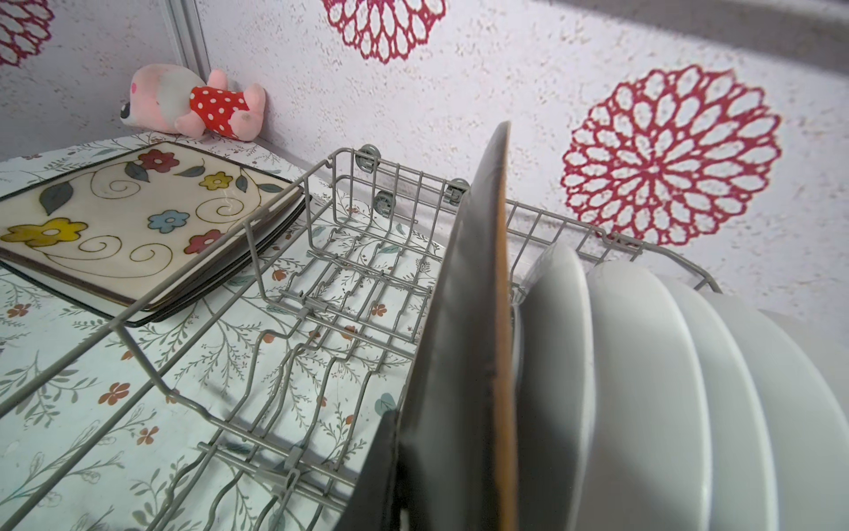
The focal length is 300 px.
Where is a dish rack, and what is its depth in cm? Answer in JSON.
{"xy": [414, 200], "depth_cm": 42.3}
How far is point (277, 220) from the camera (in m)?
0.338
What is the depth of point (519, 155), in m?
0.362
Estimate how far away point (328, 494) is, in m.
0.202
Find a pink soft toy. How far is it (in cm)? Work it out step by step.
Position in the image: (172, 104)
Edges: (189, 136), (196, 74)
Size in the image = sqrt((196 - 189)^2 + (136 - 74)^2) = 62 px
Real size ≈ 10.3 cm
Depth = focal length * real size / size in the image = 300 * 10.3 / 62 = 49.8 cm
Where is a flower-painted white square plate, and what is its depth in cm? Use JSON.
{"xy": [110, 225], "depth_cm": 29.0}
